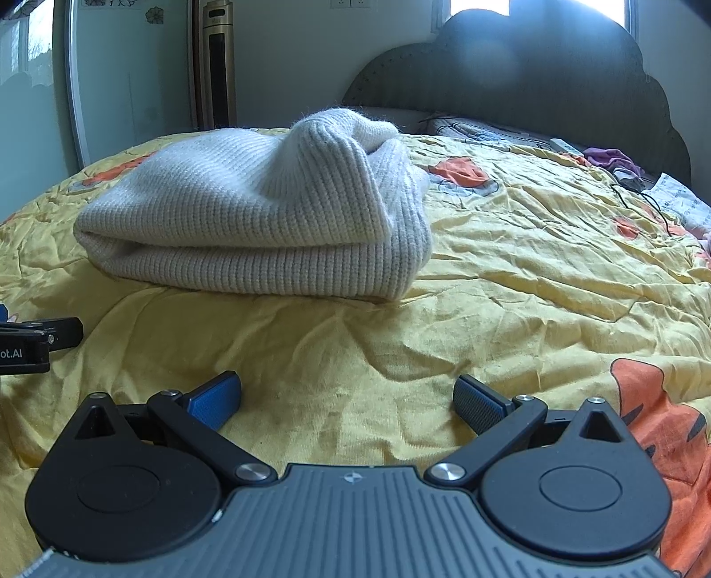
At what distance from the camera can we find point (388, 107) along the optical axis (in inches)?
52.17

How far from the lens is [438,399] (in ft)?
0.477

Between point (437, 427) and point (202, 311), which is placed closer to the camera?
point (437, 427)

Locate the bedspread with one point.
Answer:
(533, 276)

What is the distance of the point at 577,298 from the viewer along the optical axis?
7.69 inches

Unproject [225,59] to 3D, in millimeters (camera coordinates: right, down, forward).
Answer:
(-529, -1009, 1065)

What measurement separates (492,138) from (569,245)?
28.40 inches

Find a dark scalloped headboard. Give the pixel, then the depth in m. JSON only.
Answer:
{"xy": [555, 80], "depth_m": 1.079}

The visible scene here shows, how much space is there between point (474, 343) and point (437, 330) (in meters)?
0.022

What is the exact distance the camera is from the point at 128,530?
0.112 ft

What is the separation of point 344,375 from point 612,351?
0.571 feet

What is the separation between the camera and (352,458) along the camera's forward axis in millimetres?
119

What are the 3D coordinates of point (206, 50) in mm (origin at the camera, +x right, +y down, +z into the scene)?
(-612, -1050, 1012)

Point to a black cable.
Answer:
(642, 194)

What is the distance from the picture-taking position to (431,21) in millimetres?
1052

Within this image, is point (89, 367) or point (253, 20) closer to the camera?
point (89, 367)

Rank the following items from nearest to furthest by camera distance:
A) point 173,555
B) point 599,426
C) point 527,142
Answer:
1. point 173,555
2. point 599,426
3. point 527,142

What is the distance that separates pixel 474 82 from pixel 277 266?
1.504 metres

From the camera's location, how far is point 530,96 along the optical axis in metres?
1.167

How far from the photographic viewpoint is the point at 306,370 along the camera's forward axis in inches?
6.26
